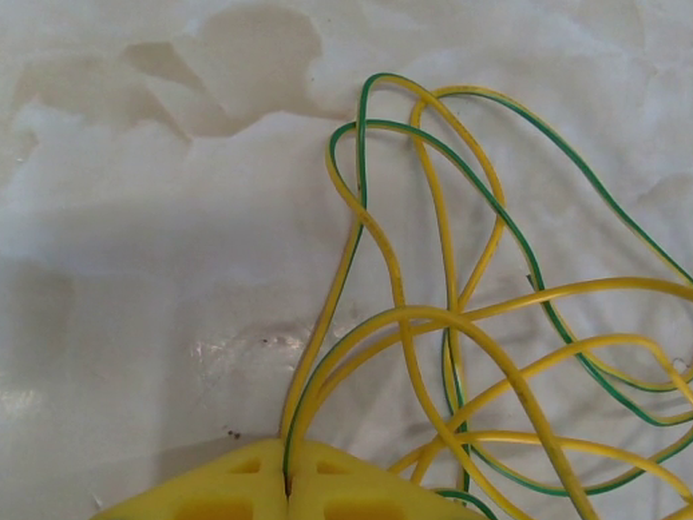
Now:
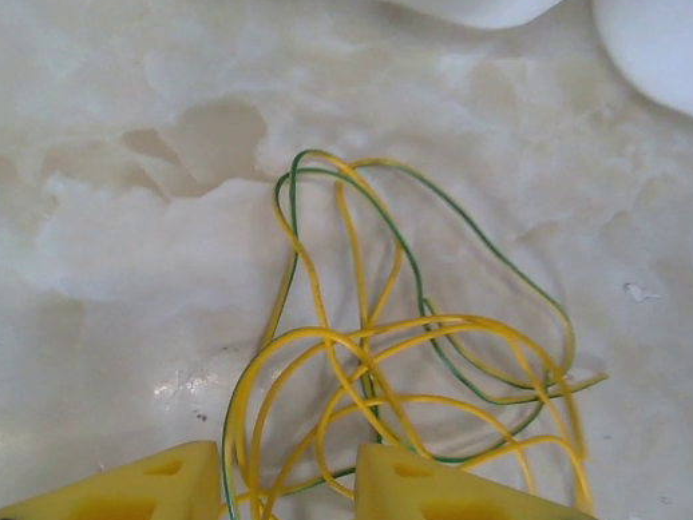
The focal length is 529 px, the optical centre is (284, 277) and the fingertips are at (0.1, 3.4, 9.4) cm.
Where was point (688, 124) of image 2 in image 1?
out of view
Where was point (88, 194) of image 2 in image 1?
[79, 130]
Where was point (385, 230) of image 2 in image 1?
[475, 183]
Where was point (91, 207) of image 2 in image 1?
[83, 148]
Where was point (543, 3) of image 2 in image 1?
out of view
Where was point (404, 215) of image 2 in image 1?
[497, 163]
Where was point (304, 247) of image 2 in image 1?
[372, 206]
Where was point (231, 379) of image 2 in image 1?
[275, 381]
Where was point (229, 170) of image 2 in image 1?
[270, 100]
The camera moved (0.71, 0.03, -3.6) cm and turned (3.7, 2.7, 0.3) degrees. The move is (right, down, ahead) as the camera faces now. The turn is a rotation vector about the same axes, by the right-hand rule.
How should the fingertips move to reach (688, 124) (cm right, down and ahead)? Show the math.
Same point in image 1: out of view, so can't triangulate
Depth by eye ≈ 21.8 cm
Right of the camera ≈ 16.9 cm
Down from the camera ≈ -6.4 cm
Offset = (right, down, depth) - fingertips = (16.9, -6.4, 21.8) - (0.1, 3.4, 9.4) = (16.8, -9.8, 12.4) cm
If I closed now, would that point be between the fingertips? no
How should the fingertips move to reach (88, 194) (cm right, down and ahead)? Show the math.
Same point in image 1: (79, 130)
Lens distortion: small
Without the rotation = (79, 130) rotated by (-3.7, -2.7, -0.3) degrees = (53, 165)
Parallax in x = 53 - 88 = -35 px
Pixels from centre = 53 - 284 = -231 px
Depth = (focal length × move right - pixels from centre × move ahead) / parallax = (529 × 0.71 - (-231) × (-3.6)) / (-35) = (375.59 - 831.6) / (-35) = -456.01 / (-35) = 13.0 cm
Right of the camera = (x - centre x) × depth / focal length = (88 - 284) × 13.0 / 529 = -4.8 cm
Down from the camera = (y - centre y) × depth / focal length = (194 - 277) × 13.0 / 529 = -2.0 cm
Offset = (right, down, depth) - fingertips = (-4.8, -2.0, 13.0) - (0.1, 3.4, 9.4) = (-4.9, -5.4, 3.6) cm
If I closed now, would that point be between the fingertips? no
